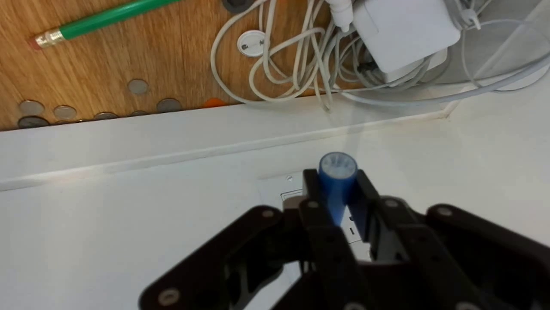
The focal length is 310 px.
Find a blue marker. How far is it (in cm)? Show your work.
Pixel: (337, 164)
Edges: (320, 182), (350, 192)
Size in pixels = √((350 − 320)² + (192 − 182)²) = 32 px
Real size ≈ 1.6 cm
Depth = focal length × real size / size in pixels = 310 × 1.6 / 32 = 15.5 cm
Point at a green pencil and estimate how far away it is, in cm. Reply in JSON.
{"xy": [77, 28], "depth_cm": 23.7}
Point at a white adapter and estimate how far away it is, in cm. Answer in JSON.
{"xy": [405, 28], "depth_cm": 29.0}
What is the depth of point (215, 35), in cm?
28.9
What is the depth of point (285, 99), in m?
0.358
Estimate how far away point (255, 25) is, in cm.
29.2
